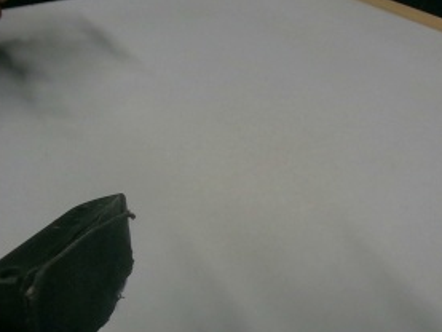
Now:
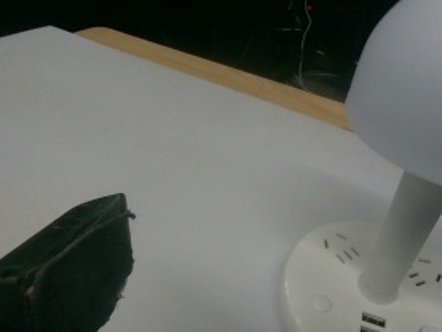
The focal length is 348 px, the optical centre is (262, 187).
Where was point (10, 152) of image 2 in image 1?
[253, 70]
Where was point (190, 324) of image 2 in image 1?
out of view
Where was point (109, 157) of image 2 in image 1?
[349, 90]
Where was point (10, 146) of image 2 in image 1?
[252, 64]
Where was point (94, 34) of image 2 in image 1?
out of view
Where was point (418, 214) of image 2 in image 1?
out of view
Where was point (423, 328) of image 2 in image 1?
out of view
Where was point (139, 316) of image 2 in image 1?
[421, 255]
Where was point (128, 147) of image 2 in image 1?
[366, 83]
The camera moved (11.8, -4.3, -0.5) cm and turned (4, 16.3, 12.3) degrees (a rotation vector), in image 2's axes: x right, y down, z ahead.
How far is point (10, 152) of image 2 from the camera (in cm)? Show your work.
Match in image 1: (253, 70)
Lens distortion: small
Without the rotation = (253, 70) rotated by (-4, -16.3, -12.3) degrees = (129, 106)
Shift in x = 129 - 10 = 119 px
Pixels from centre = 129 - 262 = -133 px
Depth = (focal length · move right - pixels from centre · move ahead) / shift = (348 · 11.8 - (-133) · (-0.5)) / 119 = (4106.4 - 66.5) / 119 = 4039.9 / 119 = 33.9 cm
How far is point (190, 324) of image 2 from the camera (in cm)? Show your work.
Match in image 1: out of view, so can't triangulate
Depth by eye ≈ 21.7 cm
